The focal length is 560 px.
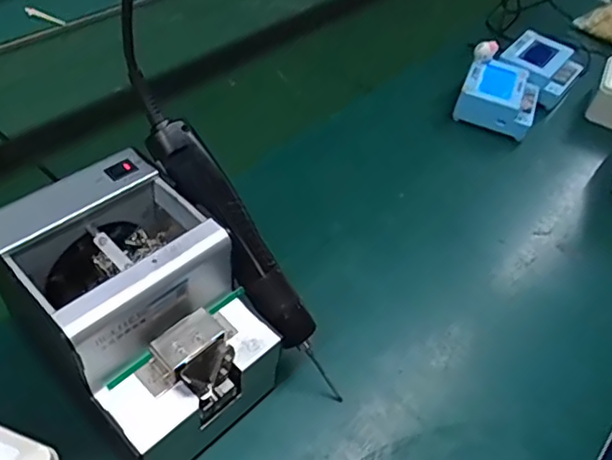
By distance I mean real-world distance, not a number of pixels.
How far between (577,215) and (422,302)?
23.9cm

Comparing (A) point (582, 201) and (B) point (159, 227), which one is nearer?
(B) point (159, 227)

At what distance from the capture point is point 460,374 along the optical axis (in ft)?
1.657

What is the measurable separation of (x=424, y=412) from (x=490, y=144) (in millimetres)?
388

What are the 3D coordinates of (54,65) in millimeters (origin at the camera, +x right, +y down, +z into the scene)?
(-334, -219, 747)

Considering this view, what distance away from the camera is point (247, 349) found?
0.407 meters

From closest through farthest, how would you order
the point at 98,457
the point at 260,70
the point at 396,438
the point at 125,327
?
the point at 125,327
the point at 98,457
the point at 396,438
the point at 260,70

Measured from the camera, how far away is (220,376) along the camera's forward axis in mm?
389

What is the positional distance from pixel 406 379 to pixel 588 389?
173mm

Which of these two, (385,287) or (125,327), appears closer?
(125,327)

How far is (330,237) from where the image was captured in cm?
62.5

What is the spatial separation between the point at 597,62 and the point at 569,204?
29.2 cm

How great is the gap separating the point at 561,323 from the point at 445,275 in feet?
0.393

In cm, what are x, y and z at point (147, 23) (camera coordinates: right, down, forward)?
(-26.0, -33.9, 92.6)

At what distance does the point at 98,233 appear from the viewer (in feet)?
1.296

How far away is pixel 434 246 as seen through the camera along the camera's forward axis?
0.602 metres

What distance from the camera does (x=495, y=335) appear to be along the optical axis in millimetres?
537

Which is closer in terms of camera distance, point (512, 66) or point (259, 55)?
point (512, 66)

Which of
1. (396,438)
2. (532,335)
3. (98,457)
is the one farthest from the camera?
(532,335)

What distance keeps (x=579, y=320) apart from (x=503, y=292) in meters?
0.077

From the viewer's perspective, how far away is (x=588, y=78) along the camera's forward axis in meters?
0.805

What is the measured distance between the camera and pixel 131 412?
14.39 inches

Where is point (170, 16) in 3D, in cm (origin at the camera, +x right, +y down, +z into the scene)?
(-22.4, -35.3, 93.4)
